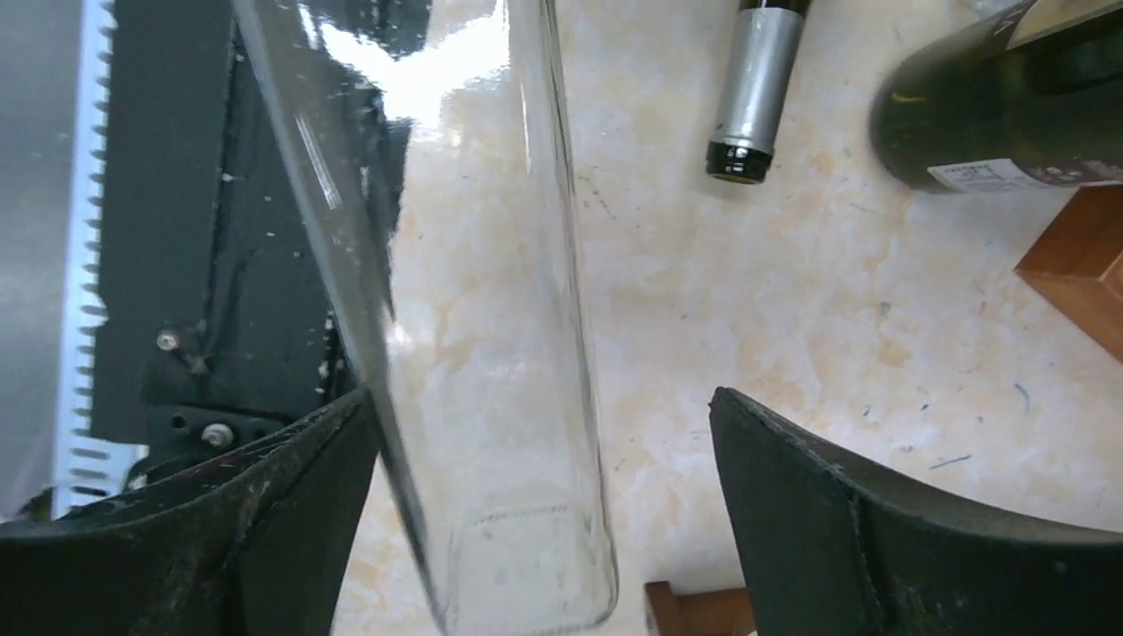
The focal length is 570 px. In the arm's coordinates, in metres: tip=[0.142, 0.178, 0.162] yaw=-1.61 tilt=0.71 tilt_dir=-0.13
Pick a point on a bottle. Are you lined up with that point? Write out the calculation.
Bottle: pixel (750, 89)
Where the gripper would land, going straight down: (528, 314)
Gap right in the picture ≈ 0.091 m
Gap up in the picture ≈ 0.102 m
Picture right, in the arm's axes = (cos(yaw), sin(yaw)) = (cos(-1.61), sin(-1.61)) = (-0.039, -0.999)
Picture up, in the arm's axes = (-sin(yaw), cos(yaw)) = (0.999, -0.039)
Move = gap right × picture right + gap up × picture up = 0.091 × (-0.039, -0.999) + 0.102 × (0.999, -0.039) = (0.098, -0.095) m
Target = tip + move = (0.142, 0.178) + (0.098, -0.095) = (0.240, 0.083) m
Distance to move = √(0.098² + (-0.095)²) = 0.136 m
Lined up (within 0.02 m)? 0.136 ≥ 0.02, so no
